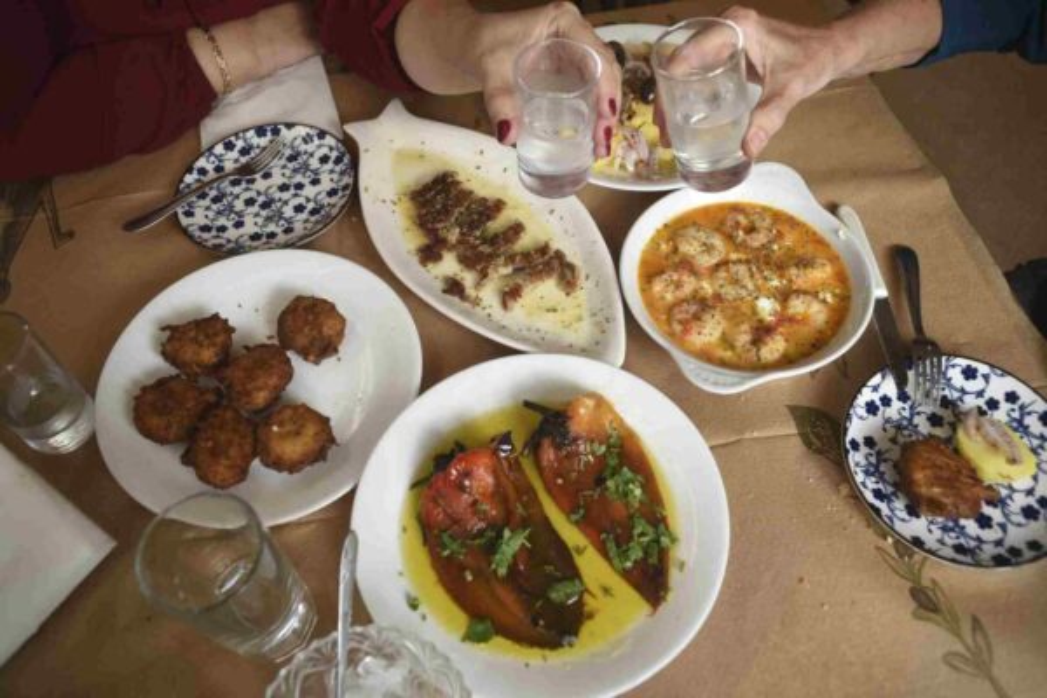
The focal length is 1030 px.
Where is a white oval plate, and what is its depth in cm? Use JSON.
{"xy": [323, 386], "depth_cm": 72.6}
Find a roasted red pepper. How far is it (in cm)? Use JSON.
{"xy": [499, 547], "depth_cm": 62.2}
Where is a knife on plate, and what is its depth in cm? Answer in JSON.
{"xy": [880, 302], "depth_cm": 73.8}
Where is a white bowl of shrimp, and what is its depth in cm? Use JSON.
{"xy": [749, 281], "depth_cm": 77.2}
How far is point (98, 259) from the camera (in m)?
0.788
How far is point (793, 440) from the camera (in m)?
0.689
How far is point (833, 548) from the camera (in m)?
0.645
